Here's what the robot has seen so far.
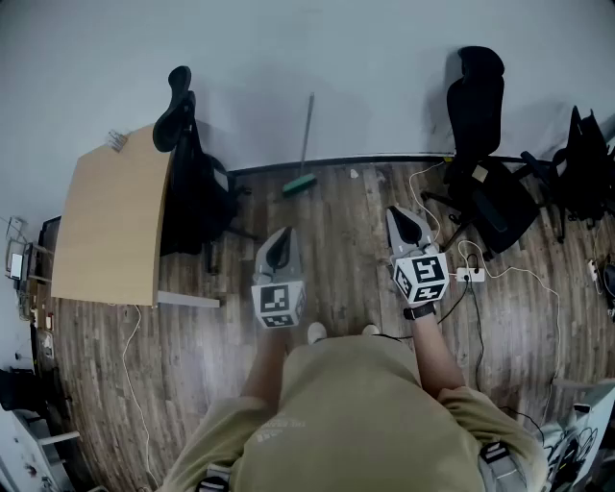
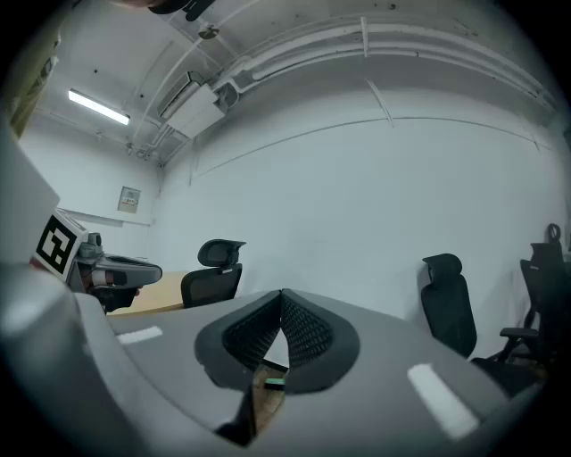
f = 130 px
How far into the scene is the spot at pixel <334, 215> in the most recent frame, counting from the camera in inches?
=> 35.7 inches
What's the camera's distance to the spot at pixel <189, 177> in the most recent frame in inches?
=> 73.2 inches
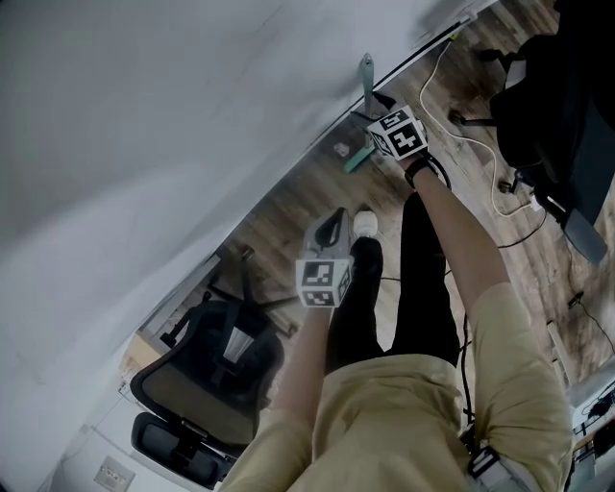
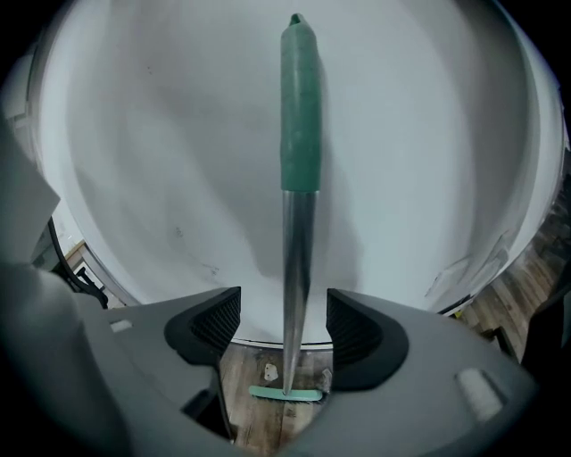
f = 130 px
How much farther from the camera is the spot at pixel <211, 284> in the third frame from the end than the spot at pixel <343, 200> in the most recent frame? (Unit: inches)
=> 21.3 inches
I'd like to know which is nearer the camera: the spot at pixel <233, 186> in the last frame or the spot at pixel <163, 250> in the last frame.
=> the spot at pixel <233, 186> in the last frame
